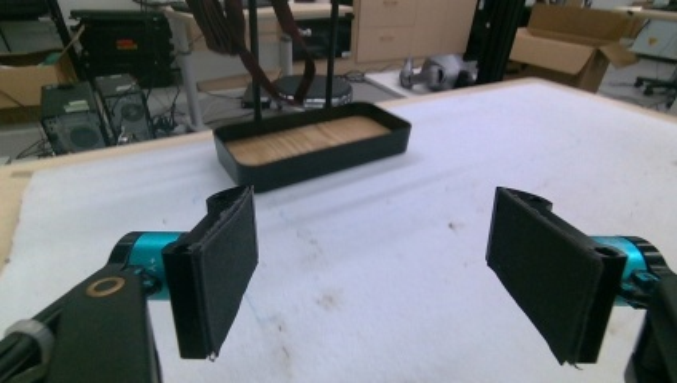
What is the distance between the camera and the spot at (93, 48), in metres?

2.246 m.

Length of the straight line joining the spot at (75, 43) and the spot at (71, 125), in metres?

1.423 m.

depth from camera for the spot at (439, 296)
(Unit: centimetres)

22.7 cm.

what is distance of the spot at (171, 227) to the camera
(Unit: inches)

10.7 in.

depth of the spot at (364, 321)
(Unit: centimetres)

20.8 cm.

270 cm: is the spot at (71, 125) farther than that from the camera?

Nope.

